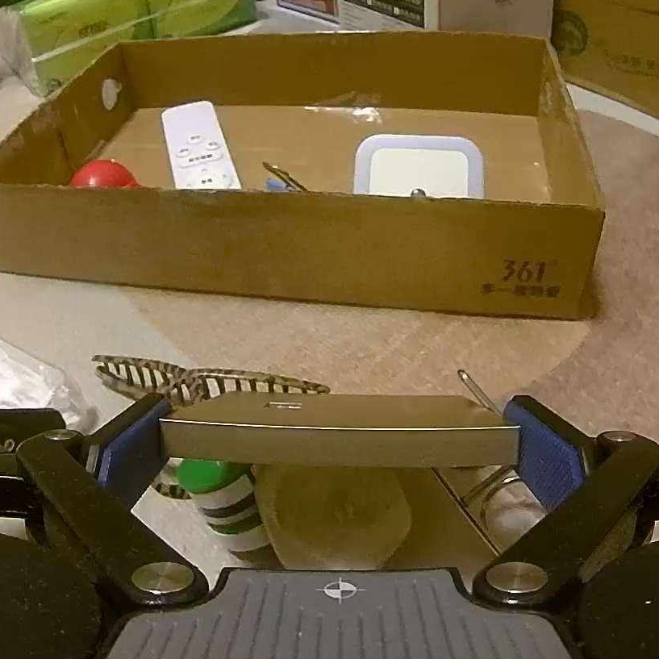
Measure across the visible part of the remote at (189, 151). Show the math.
Physical span: about 3.8 cm
Endpoints: (169, 156), (226, 142)
Span in the image = sqrt((226 - 169)^2 + (156 - 142)^2) = 59 px
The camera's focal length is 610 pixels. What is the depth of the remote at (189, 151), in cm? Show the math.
Depth = focal length * physical span / span in the image = 610 * 3.8 / 59 = 39.3 cm
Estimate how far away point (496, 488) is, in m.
0.201
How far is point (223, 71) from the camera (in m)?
0.444
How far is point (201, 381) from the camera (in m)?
0.236
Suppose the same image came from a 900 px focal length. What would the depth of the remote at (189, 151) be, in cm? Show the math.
Depth = focal length * physical span / span in the image = 900 * 3.8 / 59 = 58.0 cm
